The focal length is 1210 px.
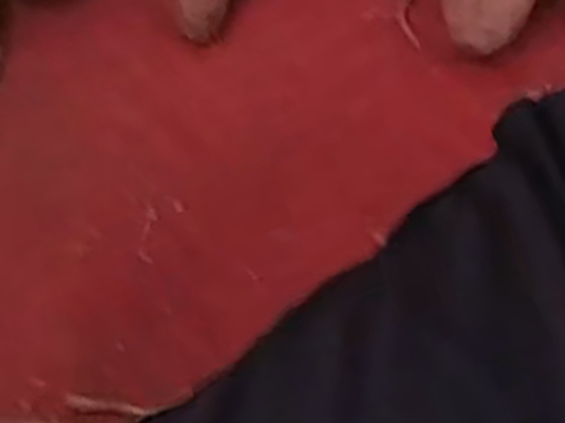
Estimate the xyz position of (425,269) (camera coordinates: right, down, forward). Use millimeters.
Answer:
(45, 18, 387)

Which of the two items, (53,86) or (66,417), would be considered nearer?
(66,417)

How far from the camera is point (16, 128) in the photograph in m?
0.798

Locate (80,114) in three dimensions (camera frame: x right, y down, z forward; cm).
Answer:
(-13.7, -6.6, 81.2)

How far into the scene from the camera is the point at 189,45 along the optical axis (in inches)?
33.12

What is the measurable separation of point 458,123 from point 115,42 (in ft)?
0.798

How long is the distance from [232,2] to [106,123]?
0.127m

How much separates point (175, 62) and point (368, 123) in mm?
141

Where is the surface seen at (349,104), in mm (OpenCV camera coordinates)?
(46, -74, 836)

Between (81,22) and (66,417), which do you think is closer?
(66,417)

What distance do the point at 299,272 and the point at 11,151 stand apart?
0.207 meters

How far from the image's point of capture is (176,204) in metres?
0.784

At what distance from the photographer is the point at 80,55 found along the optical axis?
2.712 feet

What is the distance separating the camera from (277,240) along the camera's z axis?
78.1cm

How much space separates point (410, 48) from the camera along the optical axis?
0.864m

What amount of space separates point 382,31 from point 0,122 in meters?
0.281

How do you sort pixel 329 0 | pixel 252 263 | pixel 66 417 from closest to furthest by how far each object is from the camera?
pixel 66 417
pixel 252 263
pixel 329 0

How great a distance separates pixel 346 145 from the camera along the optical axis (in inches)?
32.17

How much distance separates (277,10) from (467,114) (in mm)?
154

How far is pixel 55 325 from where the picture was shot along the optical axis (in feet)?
2.557

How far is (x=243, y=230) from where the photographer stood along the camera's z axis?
782mm

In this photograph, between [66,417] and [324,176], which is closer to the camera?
[66,417]

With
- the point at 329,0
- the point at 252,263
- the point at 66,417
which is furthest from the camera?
the point at 329,0
